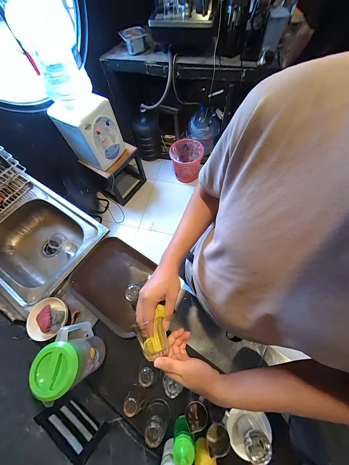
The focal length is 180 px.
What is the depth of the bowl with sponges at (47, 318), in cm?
70.8
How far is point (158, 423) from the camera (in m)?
0.534
